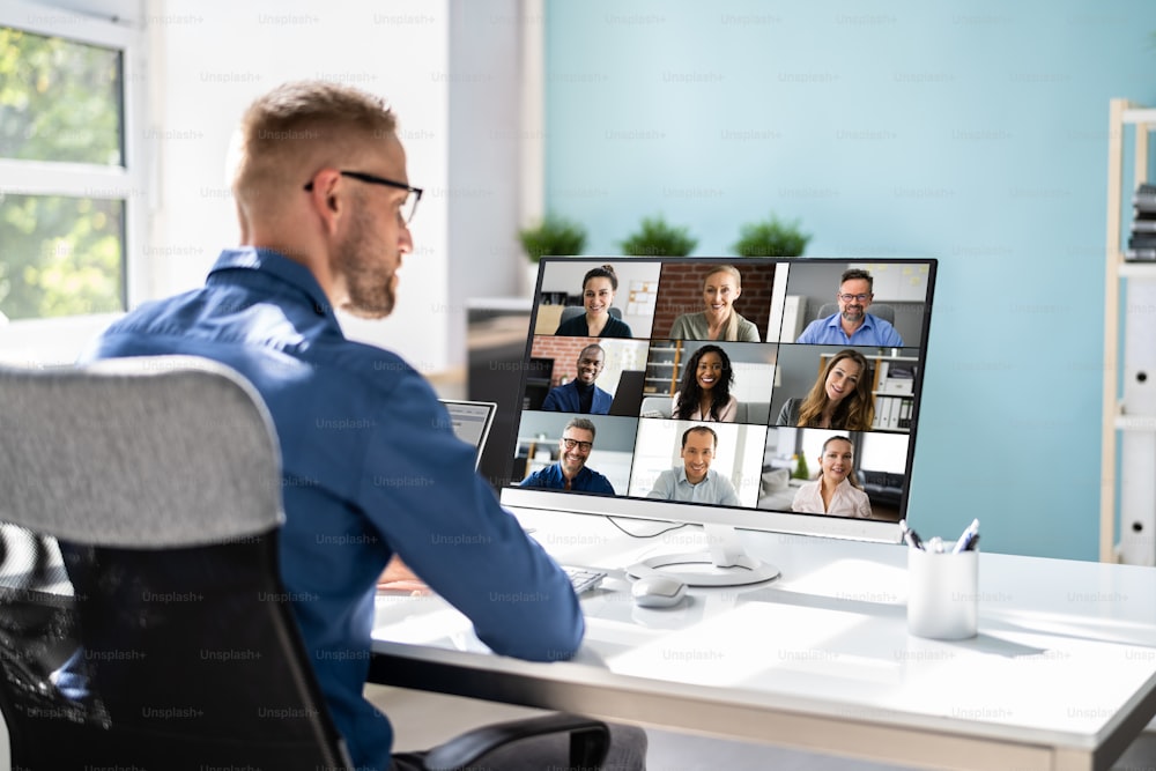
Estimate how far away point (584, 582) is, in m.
1.869
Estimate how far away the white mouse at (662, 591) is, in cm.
172.2
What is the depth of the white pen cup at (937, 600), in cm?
158.0
